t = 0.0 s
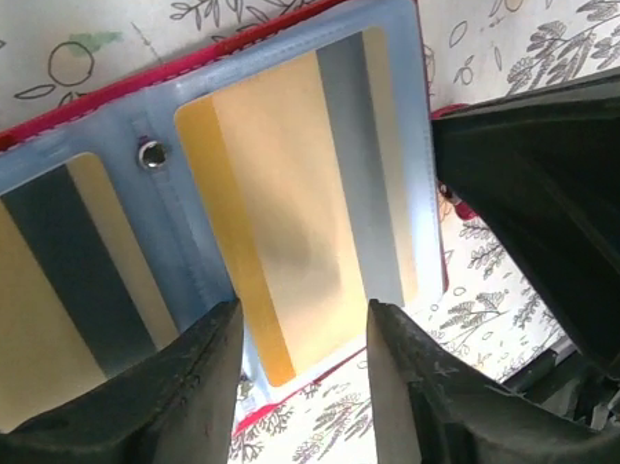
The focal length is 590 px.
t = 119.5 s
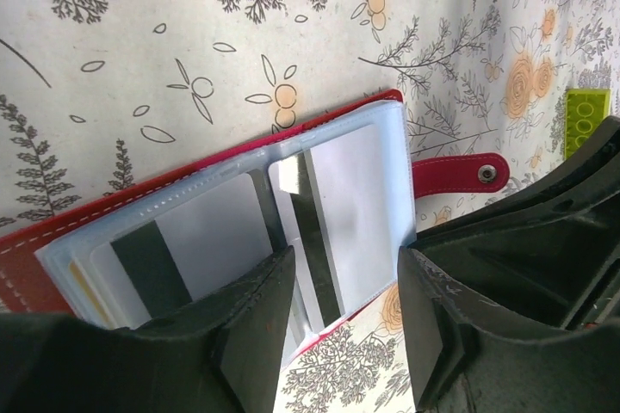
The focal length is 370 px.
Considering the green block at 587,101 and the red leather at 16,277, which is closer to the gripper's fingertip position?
The red leather
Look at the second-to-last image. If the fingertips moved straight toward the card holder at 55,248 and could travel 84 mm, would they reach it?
Yes
